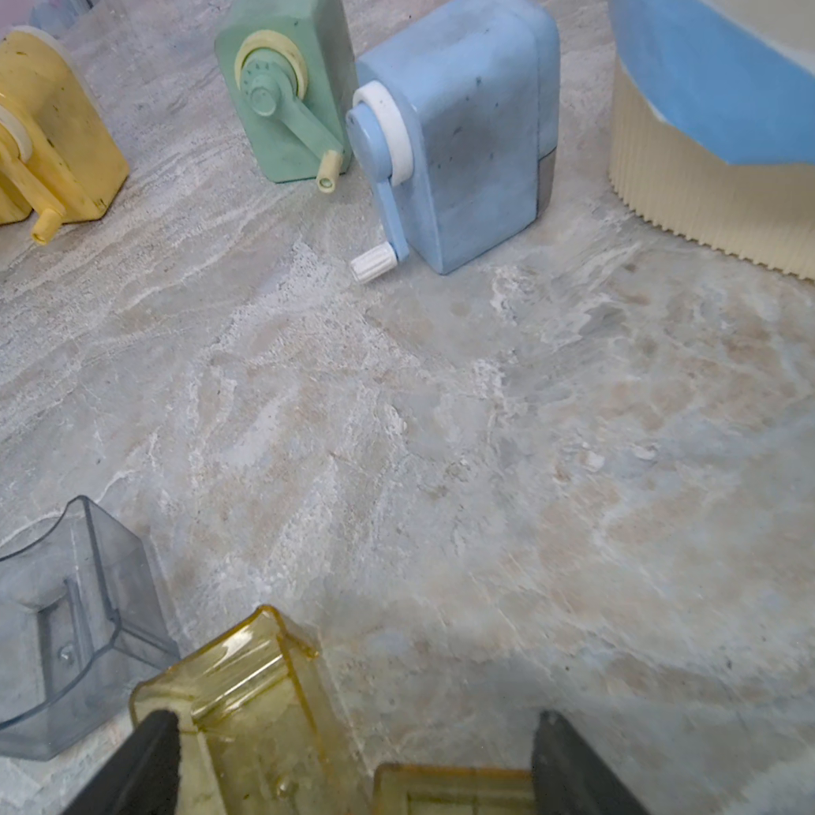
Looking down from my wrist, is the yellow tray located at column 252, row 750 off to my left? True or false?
true
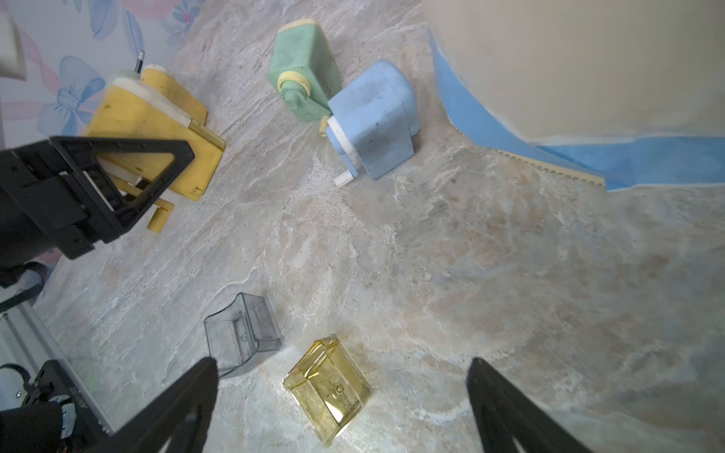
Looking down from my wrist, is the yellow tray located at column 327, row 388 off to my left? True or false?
true
